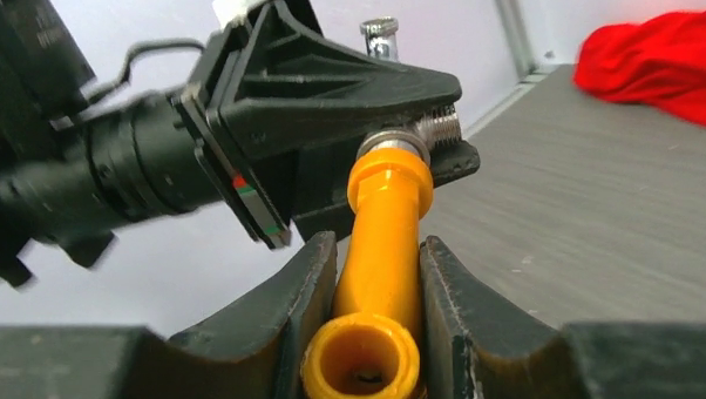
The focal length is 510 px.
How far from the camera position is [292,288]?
0.339 ft

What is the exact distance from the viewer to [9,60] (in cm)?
20.3

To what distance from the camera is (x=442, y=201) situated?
645mm

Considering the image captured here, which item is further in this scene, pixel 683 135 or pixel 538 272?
pixel 683 135

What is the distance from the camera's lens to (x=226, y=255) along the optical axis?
27.99 inches

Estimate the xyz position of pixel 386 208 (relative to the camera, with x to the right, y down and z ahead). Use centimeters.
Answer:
(0.9, 0.2, 13.9)

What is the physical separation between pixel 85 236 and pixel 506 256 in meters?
0.396

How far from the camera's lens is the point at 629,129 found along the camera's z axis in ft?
1.931

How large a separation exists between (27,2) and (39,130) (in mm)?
51

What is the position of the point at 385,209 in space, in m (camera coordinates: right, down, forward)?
(0.009, 0.003, 0.138)

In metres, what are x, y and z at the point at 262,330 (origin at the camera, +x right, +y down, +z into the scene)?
(-0.014, 0.020, 0.079)

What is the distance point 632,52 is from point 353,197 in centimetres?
58.9

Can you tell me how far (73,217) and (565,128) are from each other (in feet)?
1.928

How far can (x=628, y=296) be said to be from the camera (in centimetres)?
41.7

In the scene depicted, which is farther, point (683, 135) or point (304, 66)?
point (683, 135)

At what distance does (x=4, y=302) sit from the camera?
1.963 ft

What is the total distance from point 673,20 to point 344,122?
1.894 feet

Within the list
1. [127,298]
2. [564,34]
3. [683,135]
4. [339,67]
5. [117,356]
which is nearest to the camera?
[117,356]

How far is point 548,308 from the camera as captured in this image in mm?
445

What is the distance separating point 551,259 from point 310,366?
1.469 ft

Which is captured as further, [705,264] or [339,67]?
[705,264]

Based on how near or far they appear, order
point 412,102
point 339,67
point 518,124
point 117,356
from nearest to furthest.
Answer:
point 117,356
point 412,102
point 339,67
point 518,124

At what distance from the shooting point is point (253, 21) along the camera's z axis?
248mm
